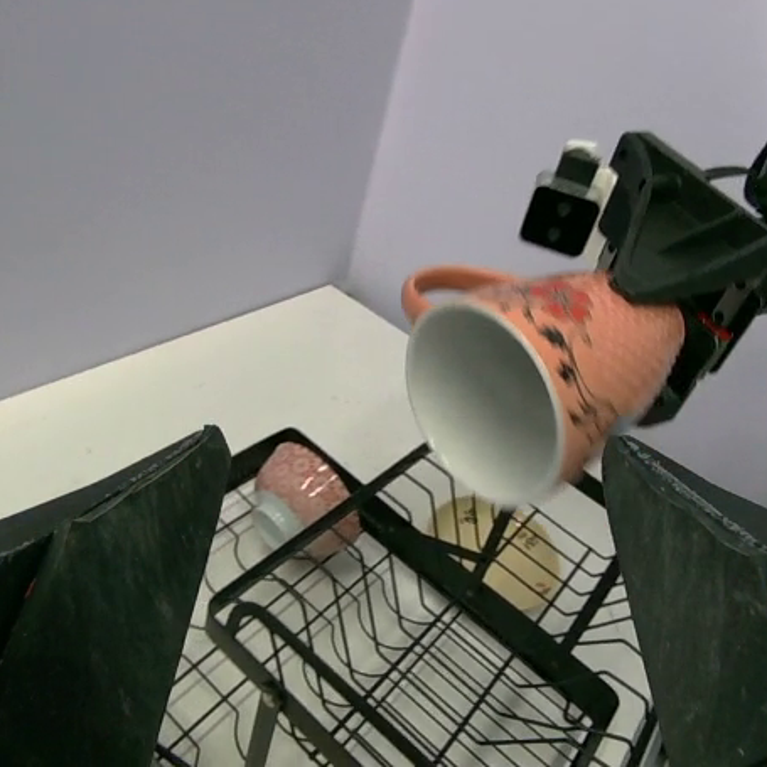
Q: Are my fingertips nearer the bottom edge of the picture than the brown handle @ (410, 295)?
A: Yes.
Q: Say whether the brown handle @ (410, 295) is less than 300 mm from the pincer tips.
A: Yes.
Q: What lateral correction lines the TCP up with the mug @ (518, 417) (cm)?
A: Something like 3.5 cm to the right.
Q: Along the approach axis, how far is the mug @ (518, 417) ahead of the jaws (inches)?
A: Something like 2.4 in.
